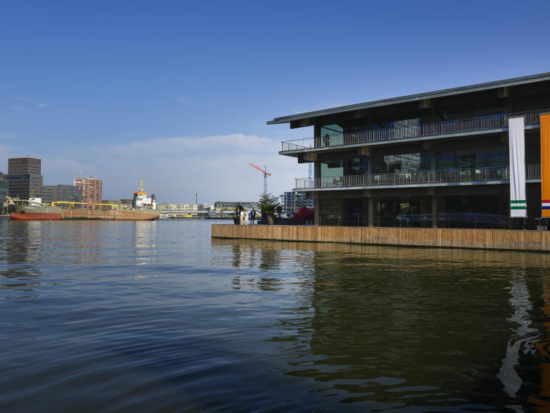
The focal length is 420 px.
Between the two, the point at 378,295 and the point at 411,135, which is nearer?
the point at 378,295

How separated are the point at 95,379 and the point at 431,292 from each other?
29.5 feet

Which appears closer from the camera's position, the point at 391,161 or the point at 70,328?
the point at 70,328

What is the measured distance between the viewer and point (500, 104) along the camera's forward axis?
108ft

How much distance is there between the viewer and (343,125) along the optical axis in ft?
134

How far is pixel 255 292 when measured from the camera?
1153cm

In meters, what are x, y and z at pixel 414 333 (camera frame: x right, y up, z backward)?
(2.41, -2.19, -7.40)

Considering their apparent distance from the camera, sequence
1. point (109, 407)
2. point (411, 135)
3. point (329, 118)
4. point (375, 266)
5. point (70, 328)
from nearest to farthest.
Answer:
point (109, 407) → point (70, 328) → point (375, 266) → point (411, 135) → point (329, 118)

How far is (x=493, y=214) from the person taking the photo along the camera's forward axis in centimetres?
3289

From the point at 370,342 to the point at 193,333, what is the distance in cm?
299

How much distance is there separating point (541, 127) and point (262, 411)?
31.0 m

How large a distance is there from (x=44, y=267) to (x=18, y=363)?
12.6m

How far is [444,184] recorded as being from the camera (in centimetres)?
3302

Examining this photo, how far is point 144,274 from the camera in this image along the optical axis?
1488 cm

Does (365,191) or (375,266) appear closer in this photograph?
(375,266)

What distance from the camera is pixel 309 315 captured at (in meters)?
8.69

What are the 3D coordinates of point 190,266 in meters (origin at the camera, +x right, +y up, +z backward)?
(-3.63, -2.58, -17.99)

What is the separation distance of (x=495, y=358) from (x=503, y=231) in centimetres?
2172

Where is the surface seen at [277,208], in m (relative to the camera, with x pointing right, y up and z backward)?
(0.29, -0.23, -53.73)

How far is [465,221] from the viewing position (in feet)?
113

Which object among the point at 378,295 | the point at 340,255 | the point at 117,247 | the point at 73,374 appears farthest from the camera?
the point at 117,247

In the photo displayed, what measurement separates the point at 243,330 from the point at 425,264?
13.0m

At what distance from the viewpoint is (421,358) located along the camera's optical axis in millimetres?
6075
